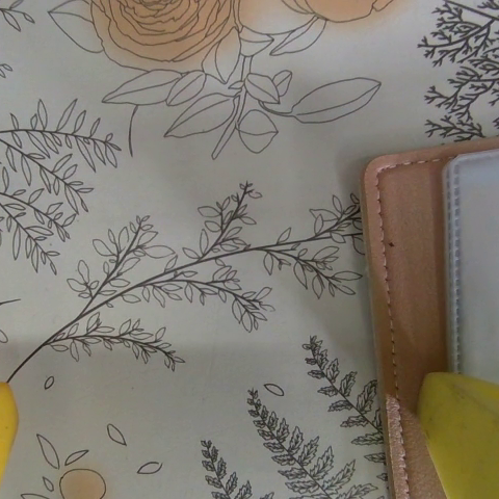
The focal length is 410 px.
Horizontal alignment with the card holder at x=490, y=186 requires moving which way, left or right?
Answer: The card holder at x=490, y=186? right.
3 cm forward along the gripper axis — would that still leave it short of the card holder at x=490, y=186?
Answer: No
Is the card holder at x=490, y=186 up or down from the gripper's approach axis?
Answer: You'd move up.
